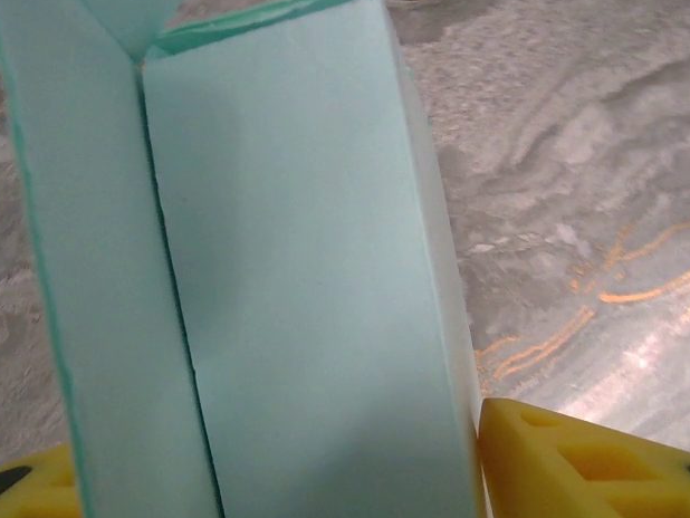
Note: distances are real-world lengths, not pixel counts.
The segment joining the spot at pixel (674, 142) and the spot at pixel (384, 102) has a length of 15.1 cm.
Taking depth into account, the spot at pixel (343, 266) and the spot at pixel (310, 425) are 2.5 cm apart.
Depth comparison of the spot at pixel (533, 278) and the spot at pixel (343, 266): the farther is the spot at pixel (533, 278).
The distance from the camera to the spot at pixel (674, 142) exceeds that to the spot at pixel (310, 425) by 9.1 cm.
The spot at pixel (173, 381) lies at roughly 6.3 cm from the camera.
